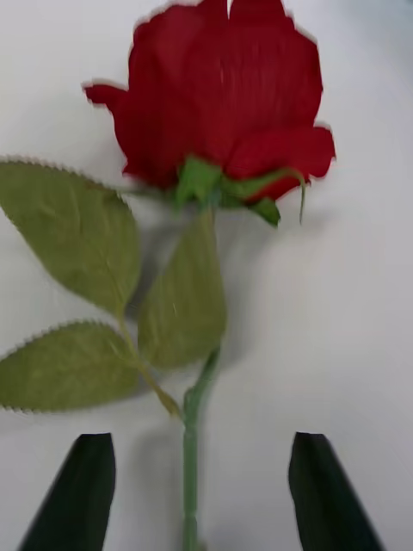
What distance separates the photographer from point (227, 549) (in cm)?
12.9
